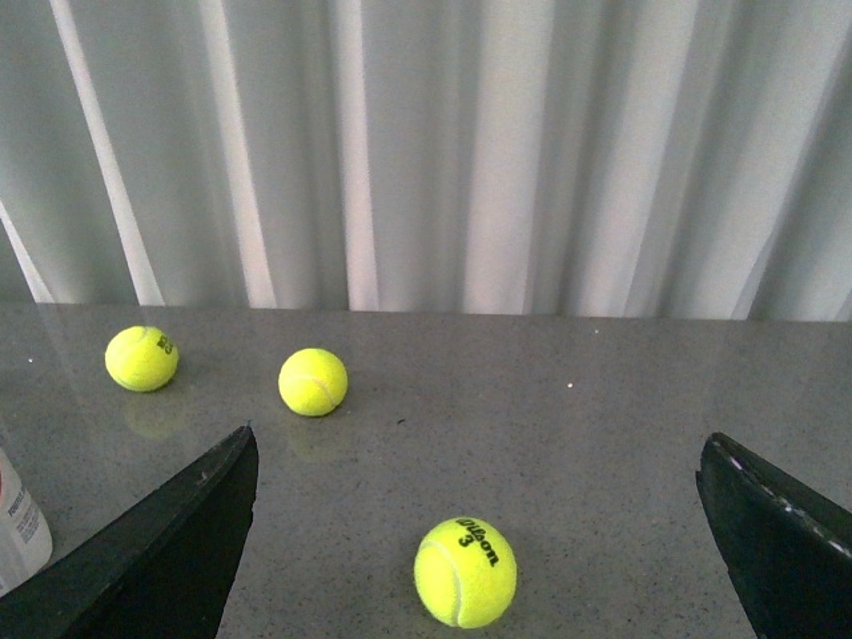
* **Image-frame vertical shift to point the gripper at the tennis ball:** Down.
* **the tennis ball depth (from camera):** 13 inches.
